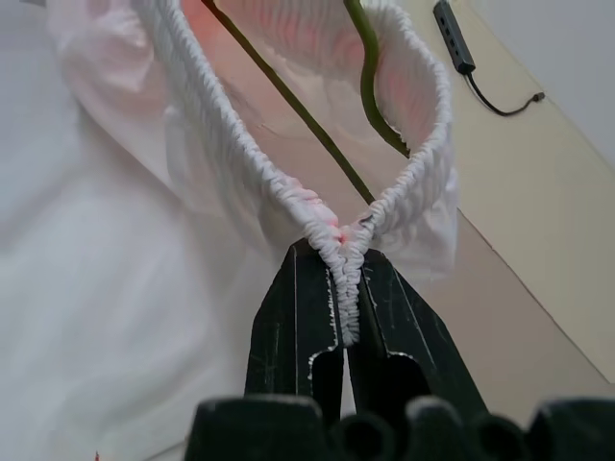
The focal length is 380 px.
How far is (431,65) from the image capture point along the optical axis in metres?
0.108

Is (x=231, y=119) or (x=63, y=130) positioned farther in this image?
(x=63, y=130)

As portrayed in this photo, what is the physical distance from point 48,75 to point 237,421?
10.27 inches

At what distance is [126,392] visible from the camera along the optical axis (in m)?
0.171

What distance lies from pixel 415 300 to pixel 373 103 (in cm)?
9.4

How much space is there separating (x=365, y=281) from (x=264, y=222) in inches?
1.49

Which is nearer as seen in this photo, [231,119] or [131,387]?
[231,119]

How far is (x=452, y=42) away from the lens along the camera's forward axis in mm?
513

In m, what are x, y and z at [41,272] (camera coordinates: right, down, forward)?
(-0.125, 0.021, 0.180)

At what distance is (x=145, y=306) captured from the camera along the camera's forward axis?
0.194 m

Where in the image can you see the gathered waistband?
[318, 216]

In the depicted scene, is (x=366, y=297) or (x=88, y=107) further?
(x=88, y=107)

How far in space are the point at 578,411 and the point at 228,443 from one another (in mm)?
46

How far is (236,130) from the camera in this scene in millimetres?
92

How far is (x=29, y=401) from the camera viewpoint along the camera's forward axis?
0.153 meters

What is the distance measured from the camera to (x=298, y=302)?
65mm

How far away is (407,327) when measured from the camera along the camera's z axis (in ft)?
0.208

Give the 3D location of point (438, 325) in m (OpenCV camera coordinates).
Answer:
(0.024, 0.017, 0.066)
